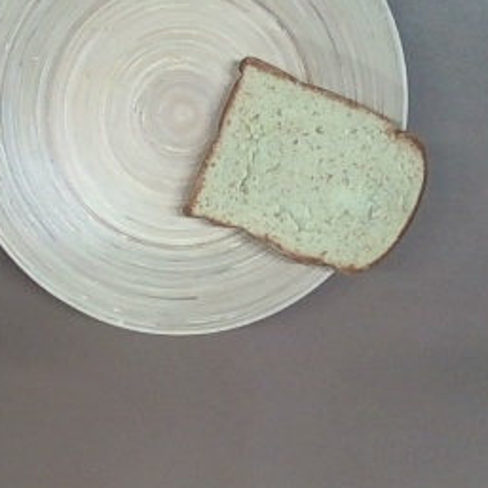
Q1. Can you confirm whether the bread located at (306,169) is narrower than 30 centimeters? (Y/N)
A1. Y

Q2. one word, left or right: which side of the plate located at (112,27) is the bread on in the picture?
A2. right

Q3. From the plate located at (112,27), which vertical direction in the image leads to the bread? Say up or down.
A3. down

